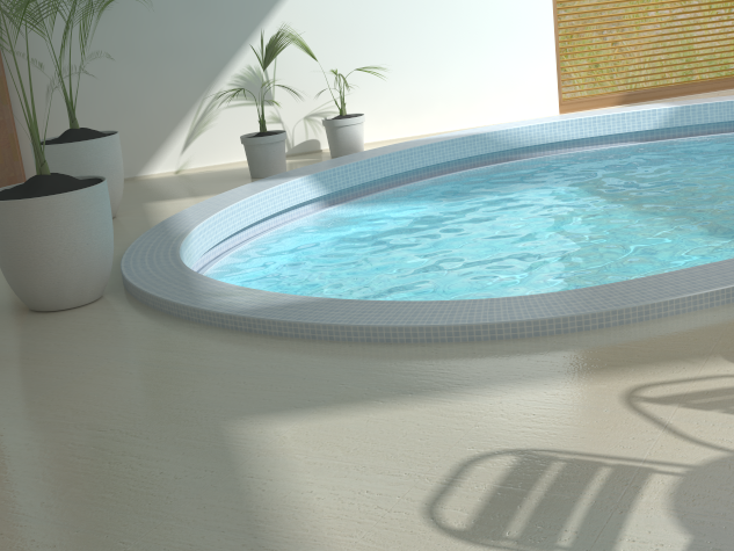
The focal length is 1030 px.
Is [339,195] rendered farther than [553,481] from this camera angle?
Yes

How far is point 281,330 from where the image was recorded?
4.71 metres

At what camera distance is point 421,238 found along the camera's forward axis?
24.1 feet

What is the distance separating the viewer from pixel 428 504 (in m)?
3.04

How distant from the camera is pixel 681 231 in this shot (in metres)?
6.75

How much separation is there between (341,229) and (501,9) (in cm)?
374

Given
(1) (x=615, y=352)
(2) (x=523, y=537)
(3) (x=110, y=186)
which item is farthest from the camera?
(3) (x=110, y=186)

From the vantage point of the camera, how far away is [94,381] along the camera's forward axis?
14.5 feet

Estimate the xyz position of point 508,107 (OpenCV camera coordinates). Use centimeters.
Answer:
(147, -175, 1066)

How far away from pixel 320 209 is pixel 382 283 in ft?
8.39

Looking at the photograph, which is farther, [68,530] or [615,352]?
[615,352]

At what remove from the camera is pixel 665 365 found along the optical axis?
12.7 feet

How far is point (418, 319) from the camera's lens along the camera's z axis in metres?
4.48

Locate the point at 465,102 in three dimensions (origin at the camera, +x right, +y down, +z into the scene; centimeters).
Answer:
(101, -178, 1053)

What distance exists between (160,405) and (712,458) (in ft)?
6.85

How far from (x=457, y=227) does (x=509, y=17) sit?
3764mm

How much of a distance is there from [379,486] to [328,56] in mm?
7423

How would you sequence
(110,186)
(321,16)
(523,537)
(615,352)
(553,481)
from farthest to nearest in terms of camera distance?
(321,16)
(110,186)
(615,352)
(553,481)
(523,537)

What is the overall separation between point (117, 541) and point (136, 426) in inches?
34.5

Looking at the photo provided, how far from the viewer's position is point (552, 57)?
10668 millimetres

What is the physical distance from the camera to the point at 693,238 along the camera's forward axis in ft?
21.5

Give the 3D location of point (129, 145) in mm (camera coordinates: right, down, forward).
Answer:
(-2243, -1227, 9748)
